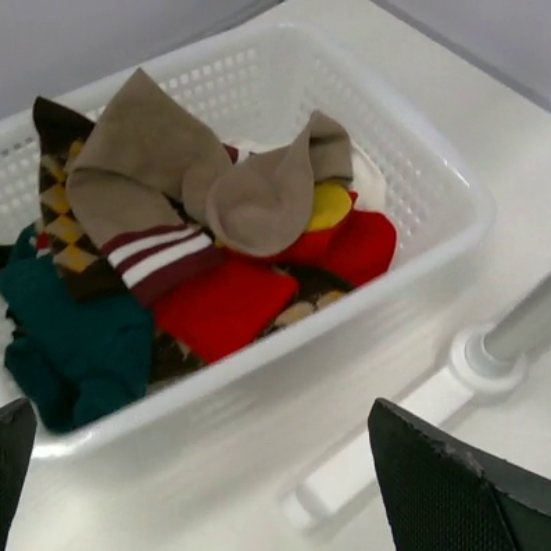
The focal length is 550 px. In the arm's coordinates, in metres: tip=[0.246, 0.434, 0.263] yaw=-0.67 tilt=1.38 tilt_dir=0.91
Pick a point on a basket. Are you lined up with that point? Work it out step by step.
Basket: at (251, 81)
Going straight down, the gripper lands at: (215, 545)
Offset right in the picture ≈ 0.031 m
Offset up in the picture ≈ 0.367 m
Picture right, in the arm's axes = (cos(yaw), sin(yaw)) = (cos(-0.67), sin(-0.67)) = (0.784, -0.621)
Picture up, in the arm's axes = (-sin(yaw), cos(yaw)) = (0.621, 0.784)
Move = offset right × picture right + offset up × picture up = 0.031 × (0.784, -0.621) + 0.367 × (0.621, 0.784) = (0.252, 0.268) m
New position = tip + move = (0.246, 0.434) + (0.252, 0.268) = (0.498, 0.702) m
Distance to move = √(0.252² + 0.268²) = 0.368 m
Lined up (within 0.02 m)? 0.368 ≥ 0.02, so no
